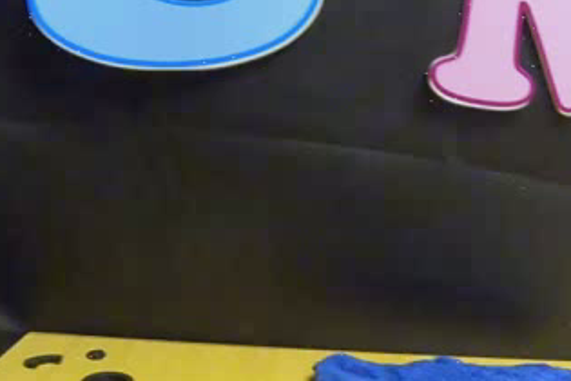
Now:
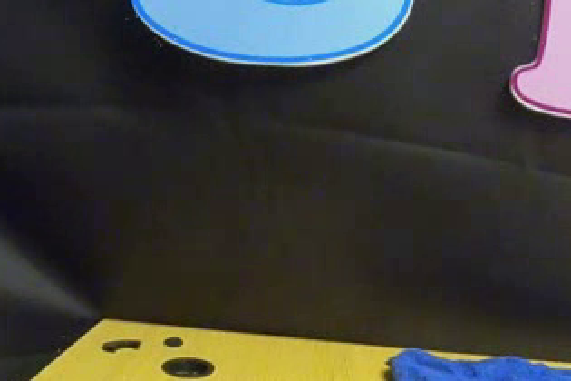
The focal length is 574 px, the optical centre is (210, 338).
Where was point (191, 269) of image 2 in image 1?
[108, 280]
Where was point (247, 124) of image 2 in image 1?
[155, 131]
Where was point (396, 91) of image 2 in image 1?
[309, 90]
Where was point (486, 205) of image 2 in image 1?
[408, 204]
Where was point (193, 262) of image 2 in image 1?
[109, 273]
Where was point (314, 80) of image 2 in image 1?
[222, 83]
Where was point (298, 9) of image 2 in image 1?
[201, 10]
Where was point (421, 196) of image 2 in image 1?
[338, 197]
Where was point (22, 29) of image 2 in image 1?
out of view
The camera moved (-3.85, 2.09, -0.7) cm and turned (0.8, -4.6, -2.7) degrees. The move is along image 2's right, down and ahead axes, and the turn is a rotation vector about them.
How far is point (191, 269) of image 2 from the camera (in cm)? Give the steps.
Match in image 1: (108, 280)
Lens distortion: too large to triangulate
Depth by eye ~ 65.3 cm
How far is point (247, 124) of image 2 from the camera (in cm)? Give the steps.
Match in image 1: (155, 131)
Lens distortion: too large to triangulate
Depth by eye ~ 54.8 cm
